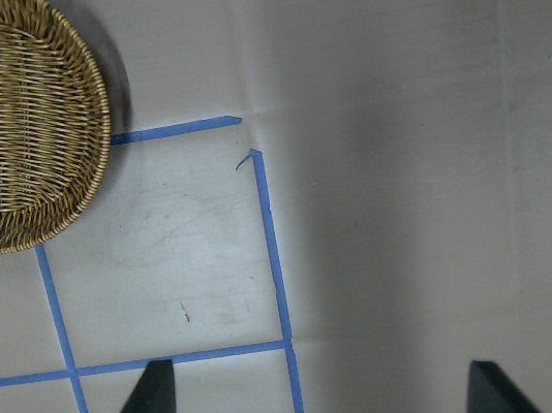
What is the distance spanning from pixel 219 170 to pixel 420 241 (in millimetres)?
210

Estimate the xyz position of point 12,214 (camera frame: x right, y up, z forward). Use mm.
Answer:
(-261, -8, 472)

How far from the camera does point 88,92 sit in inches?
17.30

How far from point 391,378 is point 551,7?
15.37 inches

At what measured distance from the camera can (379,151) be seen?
46.1cm

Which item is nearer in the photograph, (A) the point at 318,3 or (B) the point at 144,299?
(A) the point at 318,3

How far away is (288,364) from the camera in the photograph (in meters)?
0.503

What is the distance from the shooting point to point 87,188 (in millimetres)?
440

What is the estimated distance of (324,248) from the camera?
48.0 centimetres

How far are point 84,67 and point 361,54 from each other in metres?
0.252

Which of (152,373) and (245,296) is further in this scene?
(245,296)

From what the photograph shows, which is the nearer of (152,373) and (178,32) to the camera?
(152,373)

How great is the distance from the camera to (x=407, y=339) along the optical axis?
19.49 inches

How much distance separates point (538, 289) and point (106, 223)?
440 millimetres

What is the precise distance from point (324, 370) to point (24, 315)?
1.055ft

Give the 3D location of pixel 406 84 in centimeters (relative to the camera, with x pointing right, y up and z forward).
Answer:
(12.2, 11.5, 45.0)

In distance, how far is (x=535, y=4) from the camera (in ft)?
1.430

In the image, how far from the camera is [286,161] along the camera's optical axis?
18.30 inches

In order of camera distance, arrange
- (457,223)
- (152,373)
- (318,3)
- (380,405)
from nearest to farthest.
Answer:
(152,373) → (318,3) → (457,223) → (380,405)

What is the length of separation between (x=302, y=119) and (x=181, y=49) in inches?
5.13

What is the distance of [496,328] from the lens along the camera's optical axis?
491 millimetres

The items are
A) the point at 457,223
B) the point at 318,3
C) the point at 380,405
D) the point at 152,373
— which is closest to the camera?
the point at 152,373

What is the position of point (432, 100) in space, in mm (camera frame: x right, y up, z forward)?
(147, 100, 452)
